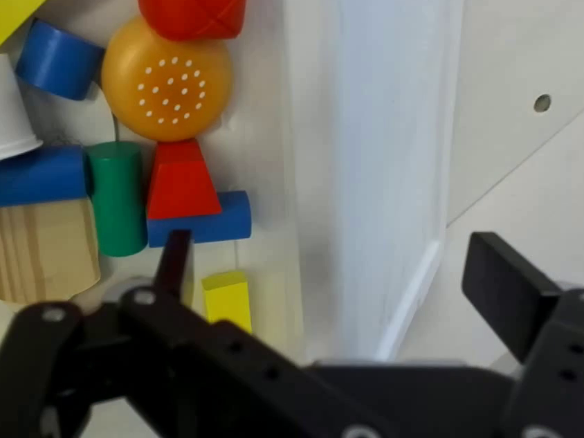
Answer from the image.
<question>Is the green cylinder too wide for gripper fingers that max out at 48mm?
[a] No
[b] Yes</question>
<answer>a</answer>
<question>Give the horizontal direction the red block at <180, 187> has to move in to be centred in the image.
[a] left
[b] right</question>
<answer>b</answer>
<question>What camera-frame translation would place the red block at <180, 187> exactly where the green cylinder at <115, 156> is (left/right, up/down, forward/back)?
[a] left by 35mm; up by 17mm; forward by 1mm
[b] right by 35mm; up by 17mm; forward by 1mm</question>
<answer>a</answer>
